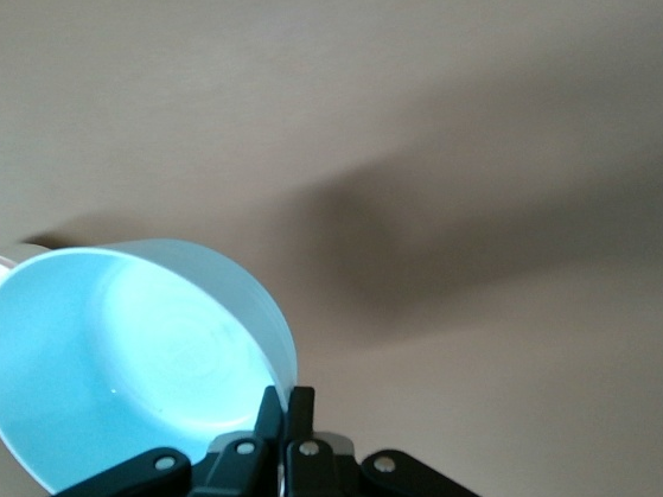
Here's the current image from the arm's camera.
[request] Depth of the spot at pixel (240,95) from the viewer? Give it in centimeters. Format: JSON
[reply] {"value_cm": 28}
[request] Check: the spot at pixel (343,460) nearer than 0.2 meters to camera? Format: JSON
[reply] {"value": true}
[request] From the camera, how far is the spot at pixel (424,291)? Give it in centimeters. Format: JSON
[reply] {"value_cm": 31}
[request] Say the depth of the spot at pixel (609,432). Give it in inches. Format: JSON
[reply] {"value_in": 13}
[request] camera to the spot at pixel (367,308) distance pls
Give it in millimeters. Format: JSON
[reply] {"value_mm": 318}
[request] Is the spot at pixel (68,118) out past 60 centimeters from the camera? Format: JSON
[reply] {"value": false}
